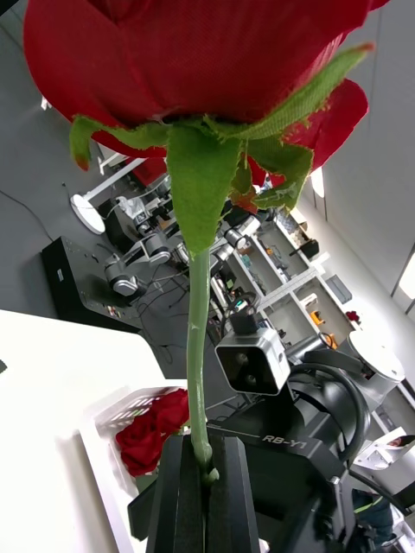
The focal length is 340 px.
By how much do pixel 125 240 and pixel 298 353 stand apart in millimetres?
3386

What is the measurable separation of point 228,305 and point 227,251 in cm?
119.3

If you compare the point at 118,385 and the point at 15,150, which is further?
the point at 15,150

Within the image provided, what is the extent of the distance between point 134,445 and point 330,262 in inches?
218.26

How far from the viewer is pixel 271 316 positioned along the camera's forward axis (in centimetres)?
564.5

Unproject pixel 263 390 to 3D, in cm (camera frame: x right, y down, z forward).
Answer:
(4.0, 7.9, 23.7)

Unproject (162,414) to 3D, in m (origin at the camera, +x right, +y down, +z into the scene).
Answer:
(-0.075, 0.241, 0.592)

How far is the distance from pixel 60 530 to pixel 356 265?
18.829ft

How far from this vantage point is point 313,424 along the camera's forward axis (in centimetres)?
23.9

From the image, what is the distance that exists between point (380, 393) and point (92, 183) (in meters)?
4.324

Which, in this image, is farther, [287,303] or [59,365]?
[287,303]

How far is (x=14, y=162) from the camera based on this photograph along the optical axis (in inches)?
104.74

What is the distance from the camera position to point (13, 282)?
6.021ft

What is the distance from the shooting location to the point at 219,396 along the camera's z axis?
10.065 ft

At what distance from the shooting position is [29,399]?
0.480m

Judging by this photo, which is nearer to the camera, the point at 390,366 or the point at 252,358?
the point at 252,358

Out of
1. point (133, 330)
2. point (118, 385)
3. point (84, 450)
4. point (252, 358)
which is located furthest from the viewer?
point (133, 330)

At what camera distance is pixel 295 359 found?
33.7cm

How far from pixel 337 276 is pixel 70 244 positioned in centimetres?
445.7

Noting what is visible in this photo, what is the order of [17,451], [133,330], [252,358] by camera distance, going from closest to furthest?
[252,358] < [17,451] < [133,330]

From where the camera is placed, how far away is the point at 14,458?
407mm

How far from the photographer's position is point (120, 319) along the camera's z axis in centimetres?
230.6

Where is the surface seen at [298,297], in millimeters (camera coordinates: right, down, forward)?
(1530, 344, 5582)
